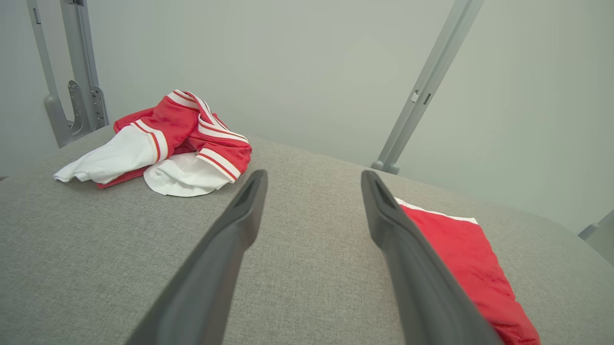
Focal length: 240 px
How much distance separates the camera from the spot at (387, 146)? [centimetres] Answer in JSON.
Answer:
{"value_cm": 74.8}
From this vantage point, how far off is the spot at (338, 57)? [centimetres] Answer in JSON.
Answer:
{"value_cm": 62.1}
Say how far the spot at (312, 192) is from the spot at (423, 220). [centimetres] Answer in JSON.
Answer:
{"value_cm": 15.0}
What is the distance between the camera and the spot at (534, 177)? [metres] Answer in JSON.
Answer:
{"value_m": 0.780}
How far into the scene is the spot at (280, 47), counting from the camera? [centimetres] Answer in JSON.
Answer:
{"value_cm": 61.4}
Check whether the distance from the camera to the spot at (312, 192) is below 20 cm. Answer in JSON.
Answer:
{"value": false}
